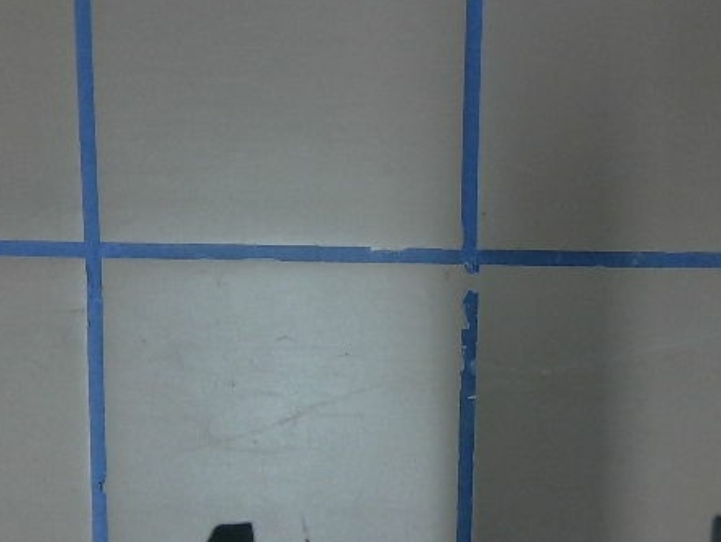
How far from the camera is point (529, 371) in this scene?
0.474 meters

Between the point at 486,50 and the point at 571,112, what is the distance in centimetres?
6.5

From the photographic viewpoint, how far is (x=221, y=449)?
0.498 m

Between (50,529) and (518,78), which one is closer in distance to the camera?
(518,78)

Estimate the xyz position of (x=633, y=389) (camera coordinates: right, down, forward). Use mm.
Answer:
(175, 76, 469)

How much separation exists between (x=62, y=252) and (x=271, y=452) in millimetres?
185

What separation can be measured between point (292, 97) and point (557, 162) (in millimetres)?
169

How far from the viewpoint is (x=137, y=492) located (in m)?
0.507

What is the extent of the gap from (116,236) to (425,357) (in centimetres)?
21.0

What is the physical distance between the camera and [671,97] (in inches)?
17.55

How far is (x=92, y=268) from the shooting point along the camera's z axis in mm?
492

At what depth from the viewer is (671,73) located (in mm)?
444

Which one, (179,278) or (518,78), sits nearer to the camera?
(518,78)

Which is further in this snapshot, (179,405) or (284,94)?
(179,405)

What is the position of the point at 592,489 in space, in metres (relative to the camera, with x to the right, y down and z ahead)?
(0.152, 0.143, 0.479)

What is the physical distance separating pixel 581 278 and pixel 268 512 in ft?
0.838

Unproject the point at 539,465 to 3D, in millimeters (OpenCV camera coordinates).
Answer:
(117, 127, 481)

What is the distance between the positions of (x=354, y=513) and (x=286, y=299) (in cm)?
14.9

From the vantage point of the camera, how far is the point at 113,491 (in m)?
0.508

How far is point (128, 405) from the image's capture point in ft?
1.641

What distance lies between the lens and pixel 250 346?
488mm
